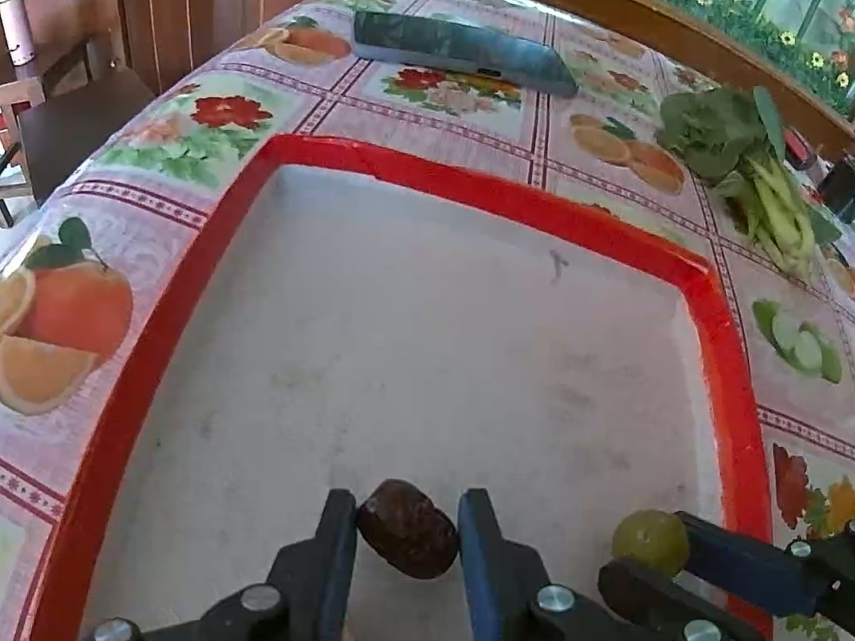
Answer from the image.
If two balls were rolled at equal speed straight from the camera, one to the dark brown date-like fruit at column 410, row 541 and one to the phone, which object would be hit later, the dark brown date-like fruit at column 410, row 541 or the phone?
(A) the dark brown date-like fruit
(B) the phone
(B)
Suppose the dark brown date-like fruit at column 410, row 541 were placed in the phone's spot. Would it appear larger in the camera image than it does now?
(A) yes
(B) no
(B)
